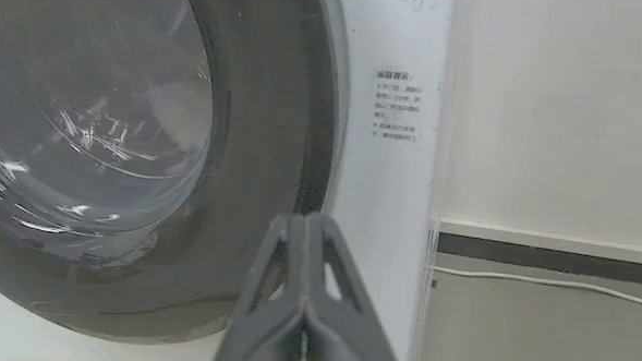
depth at the surface at (25, 355): 61.4 centimeters
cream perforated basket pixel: Cream perforated basket not found
which nearer the white washing machine @ (380, 9) or the surface at (386, 238): The white washing machine @ (380, 9)
